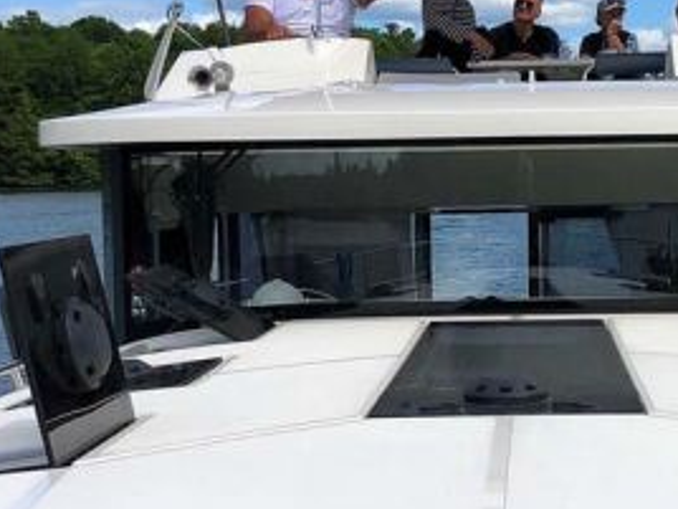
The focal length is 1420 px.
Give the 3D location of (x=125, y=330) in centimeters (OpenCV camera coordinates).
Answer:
(-76, 27, 530)

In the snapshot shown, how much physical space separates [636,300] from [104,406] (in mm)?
2199

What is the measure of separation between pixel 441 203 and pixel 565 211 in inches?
17.5

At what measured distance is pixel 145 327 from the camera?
530cm

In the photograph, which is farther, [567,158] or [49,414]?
[567,158]

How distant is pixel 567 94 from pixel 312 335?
1.26 meters

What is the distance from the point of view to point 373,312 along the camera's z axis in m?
5.04

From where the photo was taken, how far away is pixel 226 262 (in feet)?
17.2

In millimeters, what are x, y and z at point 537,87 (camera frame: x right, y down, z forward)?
(752, -635, 5345)

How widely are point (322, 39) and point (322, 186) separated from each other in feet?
4.29

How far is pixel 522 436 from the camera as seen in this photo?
307cm

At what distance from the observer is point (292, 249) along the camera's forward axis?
206 inches

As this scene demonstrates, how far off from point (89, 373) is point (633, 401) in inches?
50.6

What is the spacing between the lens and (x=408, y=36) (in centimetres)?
2161

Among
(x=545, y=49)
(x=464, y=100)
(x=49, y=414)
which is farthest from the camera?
(x=545, y=49)

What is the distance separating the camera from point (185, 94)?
5.72m

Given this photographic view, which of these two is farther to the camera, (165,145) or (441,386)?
(165,145)

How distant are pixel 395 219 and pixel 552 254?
58 cm

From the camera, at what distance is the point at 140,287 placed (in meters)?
4.89

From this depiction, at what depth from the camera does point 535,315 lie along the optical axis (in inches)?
195

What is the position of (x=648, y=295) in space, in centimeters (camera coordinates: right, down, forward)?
(110, 14, 497)

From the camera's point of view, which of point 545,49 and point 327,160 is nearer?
point 327,160

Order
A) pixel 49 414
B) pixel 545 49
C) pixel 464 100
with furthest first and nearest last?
1. pixel 545 49
2. pixel 464 100
3. pixel 49 414
